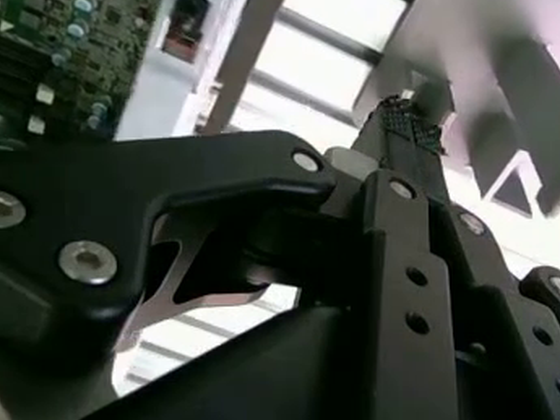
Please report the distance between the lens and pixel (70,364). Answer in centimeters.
7.5 cm or so.
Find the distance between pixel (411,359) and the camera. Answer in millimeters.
Somewhere near 76 mm.
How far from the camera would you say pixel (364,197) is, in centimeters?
That's 11.7 cm.
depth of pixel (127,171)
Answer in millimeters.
It's 93 mm away.
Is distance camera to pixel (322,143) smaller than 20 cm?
No
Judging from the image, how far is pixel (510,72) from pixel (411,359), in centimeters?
I get 29.4 cm.
